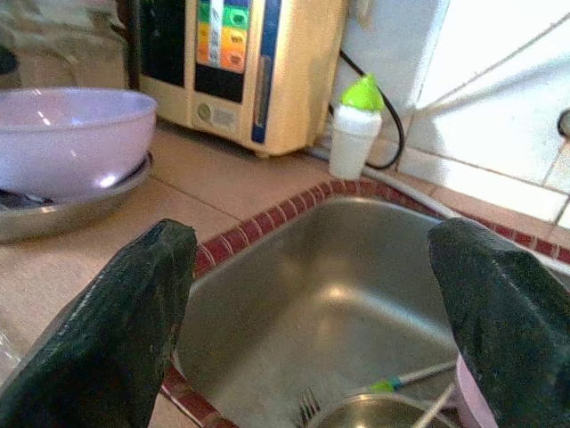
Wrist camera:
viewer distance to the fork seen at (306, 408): 32.8 centimetres
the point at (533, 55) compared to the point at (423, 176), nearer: the point at (533, 55)
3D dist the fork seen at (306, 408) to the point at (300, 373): 3.7 centimetres
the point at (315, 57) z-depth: 39.1 centimetres
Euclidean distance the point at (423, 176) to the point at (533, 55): 17.5 centimetres
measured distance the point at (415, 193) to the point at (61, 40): 39.9 centimetres
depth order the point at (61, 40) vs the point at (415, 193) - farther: the point at (415, 193)
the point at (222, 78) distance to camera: 39.5 centimetres
